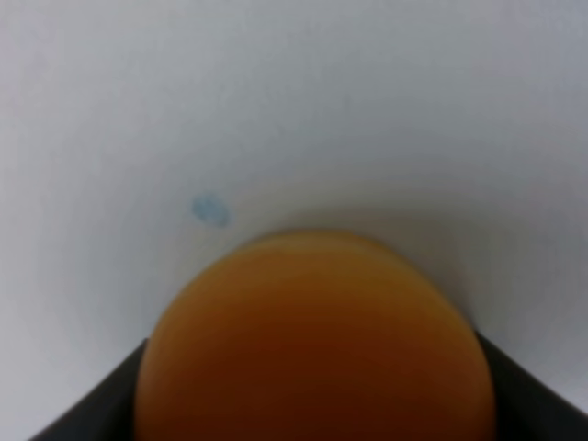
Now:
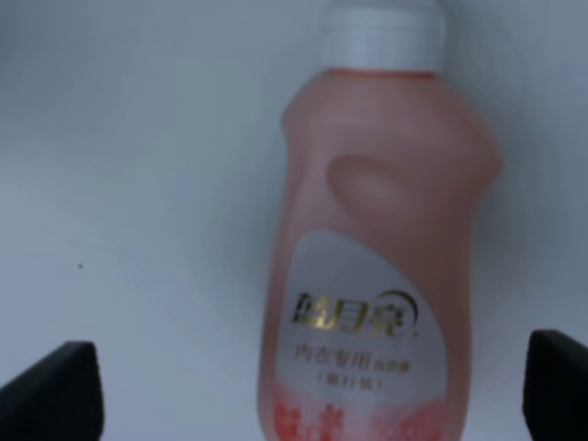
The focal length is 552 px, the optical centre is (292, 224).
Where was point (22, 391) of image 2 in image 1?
on the gripper
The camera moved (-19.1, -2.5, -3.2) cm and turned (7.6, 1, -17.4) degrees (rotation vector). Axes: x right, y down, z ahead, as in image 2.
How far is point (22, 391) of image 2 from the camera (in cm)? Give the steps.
In image 1: it moves with the camera, so can't triangulate
Depth ~ 9.5 cm
